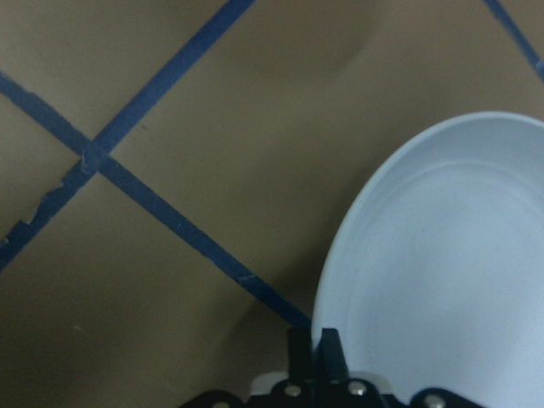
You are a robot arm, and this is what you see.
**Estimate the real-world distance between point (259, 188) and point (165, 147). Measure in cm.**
I'd say 5.6 cm.

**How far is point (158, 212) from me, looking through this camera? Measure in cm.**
It's roughly 22.2 cm from the lens.

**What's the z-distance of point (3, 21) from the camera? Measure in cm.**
Depth: 19.5 cm.

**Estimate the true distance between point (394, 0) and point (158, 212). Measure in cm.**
I'd say 18.4 cm.

